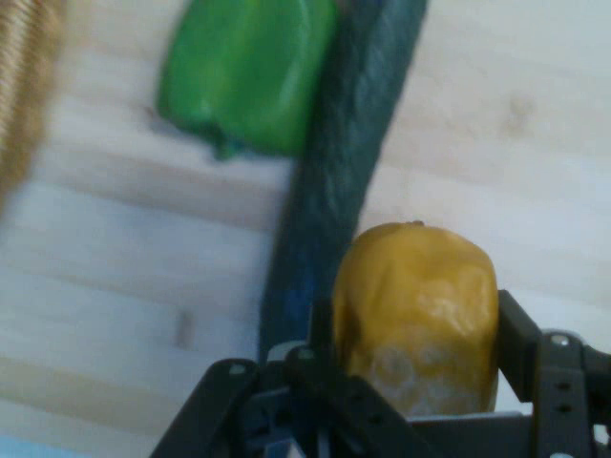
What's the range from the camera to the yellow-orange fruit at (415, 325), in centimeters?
15.4 centimeters

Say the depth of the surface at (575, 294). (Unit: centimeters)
28.4 centimeters

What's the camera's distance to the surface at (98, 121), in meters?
0.287 meters

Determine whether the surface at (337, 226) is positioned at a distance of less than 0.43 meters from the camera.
Yep

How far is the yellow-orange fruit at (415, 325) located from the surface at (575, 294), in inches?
6.5 inches

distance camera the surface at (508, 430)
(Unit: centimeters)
10.9 centimeters

